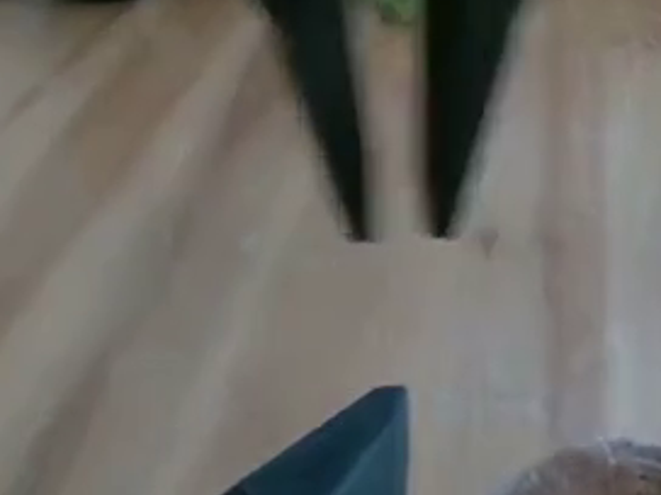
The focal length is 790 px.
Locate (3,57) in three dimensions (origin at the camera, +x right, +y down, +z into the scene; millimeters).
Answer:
(-116, -69, 322)

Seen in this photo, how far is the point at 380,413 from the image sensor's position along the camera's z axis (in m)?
0.096

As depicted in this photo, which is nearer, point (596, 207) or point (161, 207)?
point (596, 207)

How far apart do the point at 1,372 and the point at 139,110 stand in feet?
0.366

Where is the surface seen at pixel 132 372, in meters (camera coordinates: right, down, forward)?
(-0.045, 0.030, 0.197)

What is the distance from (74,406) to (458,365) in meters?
0.088

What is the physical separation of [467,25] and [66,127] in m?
0.186

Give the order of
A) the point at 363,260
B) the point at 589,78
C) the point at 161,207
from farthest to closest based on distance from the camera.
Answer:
the point at 589,78 > the point at 161,207 > the point at 363,260

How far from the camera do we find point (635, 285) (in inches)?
7.63

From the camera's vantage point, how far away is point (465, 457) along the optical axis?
16.5cm

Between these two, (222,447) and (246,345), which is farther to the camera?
(246,345)

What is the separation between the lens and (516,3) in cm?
12.9

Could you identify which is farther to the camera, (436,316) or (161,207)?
(161,207)

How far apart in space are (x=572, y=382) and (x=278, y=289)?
0.080m

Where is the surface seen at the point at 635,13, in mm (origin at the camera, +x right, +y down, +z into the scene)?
(120, -93, 299)

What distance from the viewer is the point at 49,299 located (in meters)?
0.220

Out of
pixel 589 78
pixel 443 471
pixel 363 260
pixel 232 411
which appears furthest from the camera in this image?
pixel 589 78

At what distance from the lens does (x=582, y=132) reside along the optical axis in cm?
24.6

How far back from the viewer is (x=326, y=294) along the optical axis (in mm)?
208

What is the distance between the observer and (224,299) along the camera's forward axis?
0.693ft

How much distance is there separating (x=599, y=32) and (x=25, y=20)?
0.735 ft

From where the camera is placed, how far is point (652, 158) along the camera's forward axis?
23.1 cm

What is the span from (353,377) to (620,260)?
0.078 metres
